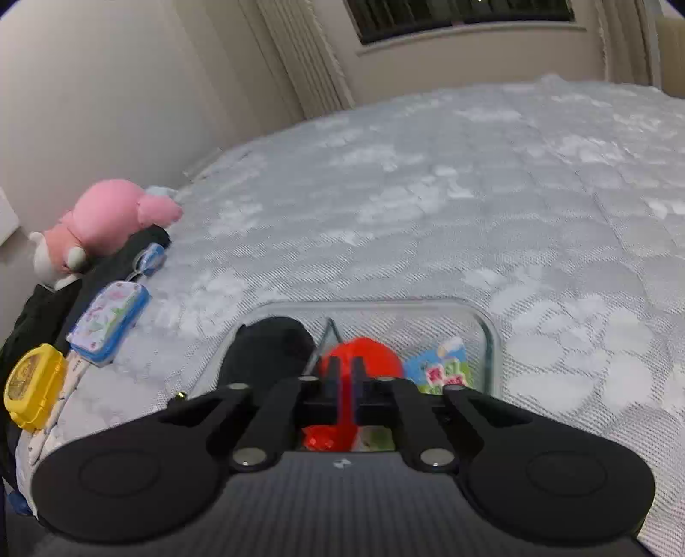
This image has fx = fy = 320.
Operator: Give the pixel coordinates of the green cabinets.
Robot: not in view
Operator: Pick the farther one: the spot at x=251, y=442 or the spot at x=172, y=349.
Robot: spot at x=172, y=349
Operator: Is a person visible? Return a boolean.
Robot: false
